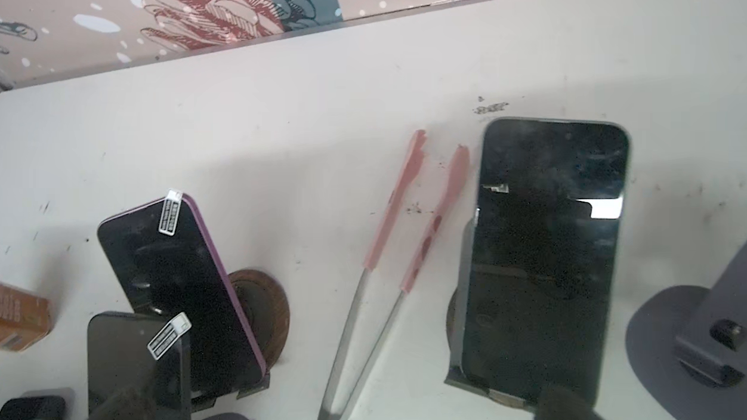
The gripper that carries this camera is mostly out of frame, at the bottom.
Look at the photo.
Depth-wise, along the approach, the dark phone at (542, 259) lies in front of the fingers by 4 in.
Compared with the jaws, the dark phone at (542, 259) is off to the right.
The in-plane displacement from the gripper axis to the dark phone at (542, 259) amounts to 4 in right and 2 in down.
